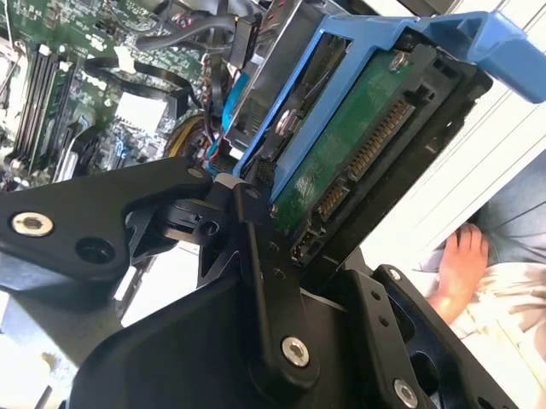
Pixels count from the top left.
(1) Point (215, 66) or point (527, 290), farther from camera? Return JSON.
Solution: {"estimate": "point (527, 290)"}
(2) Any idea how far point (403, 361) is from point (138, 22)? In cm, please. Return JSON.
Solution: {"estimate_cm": 36.8}
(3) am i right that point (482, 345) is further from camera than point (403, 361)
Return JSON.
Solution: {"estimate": true}
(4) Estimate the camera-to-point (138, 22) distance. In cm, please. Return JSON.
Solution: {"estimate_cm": 32.8}
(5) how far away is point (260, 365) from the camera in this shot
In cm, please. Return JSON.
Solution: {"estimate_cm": 6.0}
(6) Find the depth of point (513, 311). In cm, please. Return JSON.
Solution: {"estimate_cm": 65.3}
